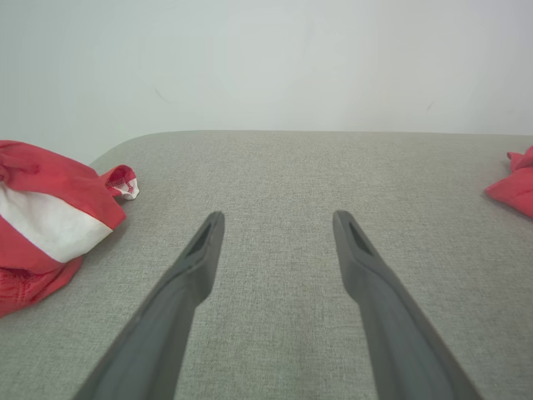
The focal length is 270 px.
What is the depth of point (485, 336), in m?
0.171
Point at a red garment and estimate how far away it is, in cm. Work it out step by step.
Position in the image: (20, 209)
Edges: (29, 144), (29, 305)
Size in the image = 305 - 144 = 161 px
True size ≈ 11.9 cm
Depth = focal length × true size / size in the image = 270 × 11.9 / 161 = 20.0 cm
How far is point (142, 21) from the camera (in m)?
0.514
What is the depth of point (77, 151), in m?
0.685
